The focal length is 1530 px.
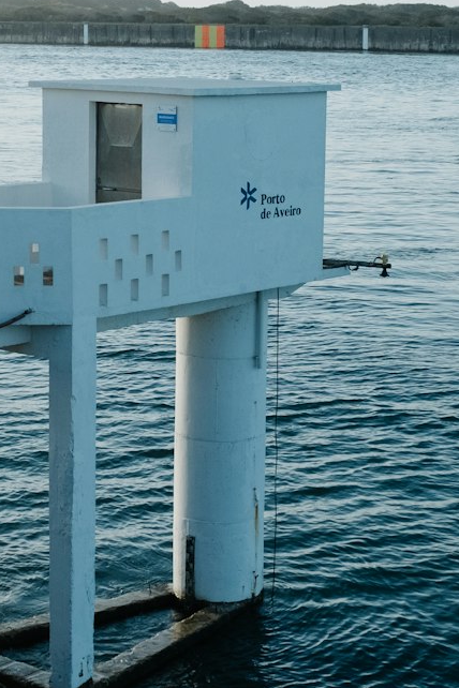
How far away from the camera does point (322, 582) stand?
2988 centimetres

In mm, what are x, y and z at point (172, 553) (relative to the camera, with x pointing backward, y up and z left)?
(-31583, -4245, 1170)

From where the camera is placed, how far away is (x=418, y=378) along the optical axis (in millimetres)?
46605

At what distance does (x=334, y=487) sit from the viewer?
36144 millimetres

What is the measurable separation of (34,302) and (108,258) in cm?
135

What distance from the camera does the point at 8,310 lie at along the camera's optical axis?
21673 mm

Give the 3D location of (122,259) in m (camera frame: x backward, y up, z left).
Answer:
(-22.59, 1.25, 1.58)

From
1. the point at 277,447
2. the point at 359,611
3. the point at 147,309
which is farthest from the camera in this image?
the point at 277,447

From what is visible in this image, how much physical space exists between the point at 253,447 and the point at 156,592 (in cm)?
344

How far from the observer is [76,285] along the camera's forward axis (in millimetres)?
21650

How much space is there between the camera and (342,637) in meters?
27.4

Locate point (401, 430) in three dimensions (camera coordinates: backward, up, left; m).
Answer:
(-40.93, -2.27, -4.57)

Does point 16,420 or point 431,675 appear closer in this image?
point 431,675

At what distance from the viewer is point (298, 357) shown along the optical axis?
50192 mm

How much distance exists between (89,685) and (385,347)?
28974mm

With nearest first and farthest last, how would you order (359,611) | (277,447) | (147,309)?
1. (147,309)
2. (359,611)
3. (277,447)

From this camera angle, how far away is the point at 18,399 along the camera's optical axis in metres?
45.2

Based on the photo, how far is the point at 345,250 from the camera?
6919 cm

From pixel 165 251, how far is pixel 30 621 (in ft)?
24.3

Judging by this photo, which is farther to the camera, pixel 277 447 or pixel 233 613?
pixel 277 447

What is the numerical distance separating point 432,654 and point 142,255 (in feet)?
29.6

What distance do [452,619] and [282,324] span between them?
28490 millimetres
